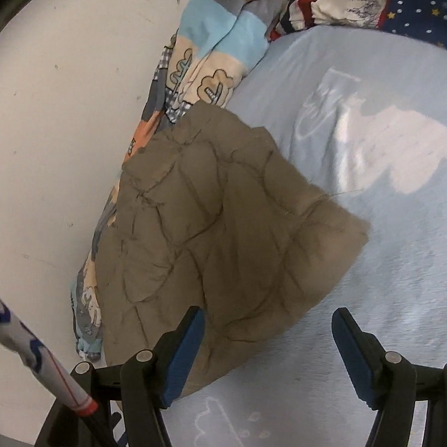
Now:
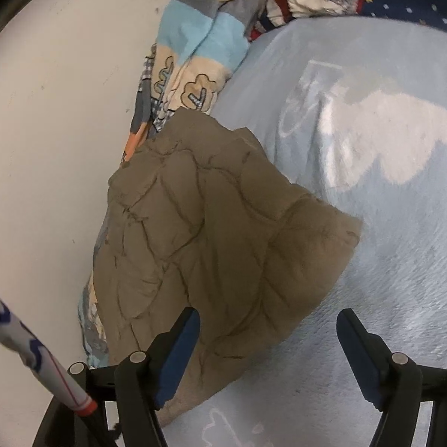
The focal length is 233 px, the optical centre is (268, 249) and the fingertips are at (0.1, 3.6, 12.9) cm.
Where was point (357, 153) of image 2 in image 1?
[369, 162]
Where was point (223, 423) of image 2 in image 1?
[218, 411]
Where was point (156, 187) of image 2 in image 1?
[172, 175]
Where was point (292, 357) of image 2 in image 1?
[295, 346]
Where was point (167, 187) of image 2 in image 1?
[185, 176]
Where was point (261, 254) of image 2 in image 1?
[282, 245]
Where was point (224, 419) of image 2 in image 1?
[220, 406]
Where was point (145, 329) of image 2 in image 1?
[151, 312]
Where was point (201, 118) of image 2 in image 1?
[220, 113]
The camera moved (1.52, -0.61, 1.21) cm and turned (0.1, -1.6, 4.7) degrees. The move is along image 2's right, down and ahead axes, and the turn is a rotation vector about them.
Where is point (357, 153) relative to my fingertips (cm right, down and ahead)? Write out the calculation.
In image 1: (369, 162)
Lens distortion: too large to triangulate
Depth by eye ≈ 16.1 cm
Right of the camera ≈ 7.0 cm
Down from the camera ≈ -7.6 cm
From the fingertips = (right, down, depth) − fingertips = (7.0, -7.6, 16.1) − (0.1, 3.6, 12.9) = (6.9, -11.2, 3.2) cm
Between the fingers? no
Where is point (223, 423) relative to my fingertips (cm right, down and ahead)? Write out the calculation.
In image 1: (218, 411)
Lens distortion: too large to triangulate
Depth by eye ≈ 20.5 cm
Right of the camera ≈ -5.1 cm
Down from the camera ≈ 19.6 cm
From the fingertips = (right, down, depth) − fingertips = (-5.1, 19.6, 20.5) − (0.1, 3.6, 12.9) = (-5.2, 16.0, 7.6) cm
Between the fingers? no
